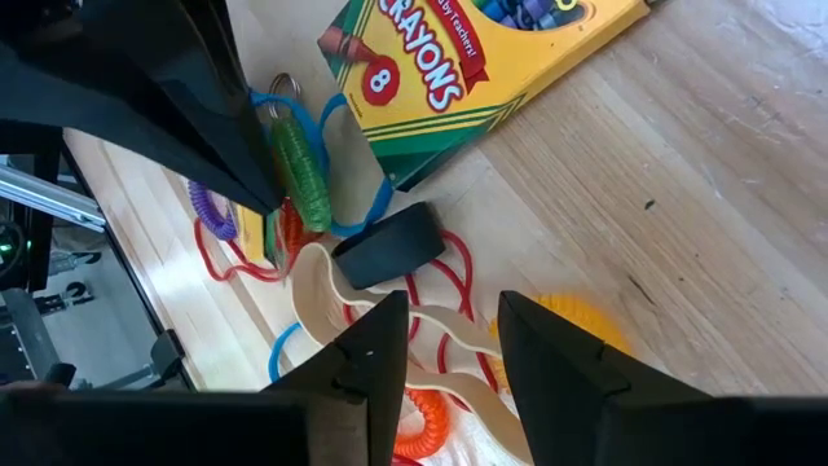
<question>If the photo were rotated 180 degrees, would the purple coil at pixel <220, 224> be to the right or left of the orange coil at pixel <418, 445>?</question>
<answer>right</answer>
<question>If the image is read out row by row starting from the top, is the purple coil at pixel <220, 224> reached before the orange coil at pixel <418, 445>?</question>
<answer>yes</answer>
<question>A vertical line starts at the photo's centre and slides sideways. To reach a side edge without ever crossing the purple coil at pixel <220, 224>, which way should it slide, right or left?</question>
<answer>right</answer>
